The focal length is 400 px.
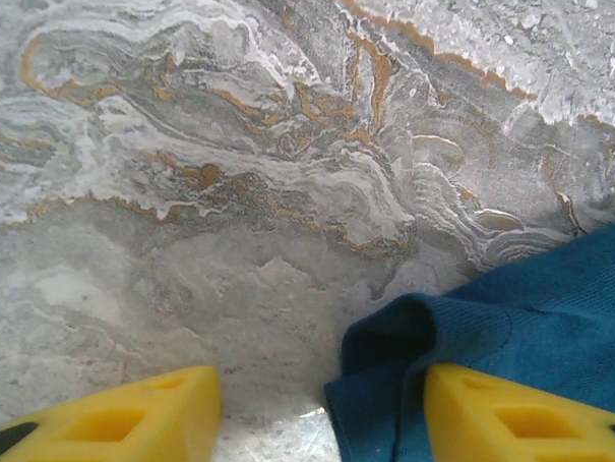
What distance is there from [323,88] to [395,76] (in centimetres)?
1.9

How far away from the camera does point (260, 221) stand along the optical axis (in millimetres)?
92

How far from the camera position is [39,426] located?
64 mm

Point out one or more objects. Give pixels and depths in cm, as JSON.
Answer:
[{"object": "t-shirt", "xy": [544, 306], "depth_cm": 9.9}]

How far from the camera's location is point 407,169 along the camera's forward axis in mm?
101

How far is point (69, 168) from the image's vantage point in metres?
0.081

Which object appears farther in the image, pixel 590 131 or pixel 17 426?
pixel 590 131

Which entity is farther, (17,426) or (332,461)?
(332,461)

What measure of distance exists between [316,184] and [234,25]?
0.128 feet

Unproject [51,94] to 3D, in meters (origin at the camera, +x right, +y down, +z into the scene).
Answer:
(-0.050, -0.027, 0.079)

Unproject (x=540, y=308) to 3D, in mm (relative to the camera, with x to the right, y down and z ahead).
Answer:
(59, 20, 99)

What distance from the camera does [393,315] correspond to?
0.096 metres

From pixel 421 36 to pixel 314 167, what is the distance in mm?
43

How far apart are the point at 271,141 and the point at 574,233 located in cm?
9.6

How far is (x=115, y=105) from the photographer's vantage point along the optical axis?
0.082 metres

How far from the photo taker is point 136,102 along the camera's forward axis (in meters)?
0.083

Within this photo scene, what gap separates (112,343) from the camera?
0.086 m
